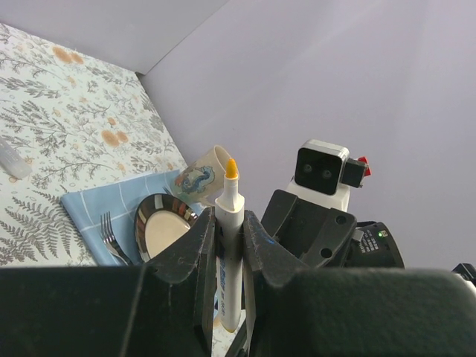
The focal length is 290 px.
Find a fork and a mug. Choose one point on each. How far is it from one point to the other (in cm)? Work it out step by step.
Fork: at (109, 241), depth ≈ 43.9 cm
Mug: at (201, 180), depth ≈ 63.6 cm
Difference across the image ≈ 15.0 cm
Depth difference = 63.6 - 43.9 = 19.7 cm
Distance = sqrt(difference across the image^2 + depth difference^2) = sqrt(15.0^2 + 19.7^2) = 24.8 cm
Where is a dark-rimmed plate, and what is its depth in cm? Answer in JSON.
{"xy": [159, 202], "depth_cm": 56.5}
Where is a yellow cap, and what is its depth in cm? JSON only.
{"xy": [232, 170], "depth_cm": 11.0}
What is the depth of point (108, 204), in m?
0.473
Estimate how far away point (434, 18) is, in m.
0.632
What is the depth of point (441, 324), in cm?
3.0
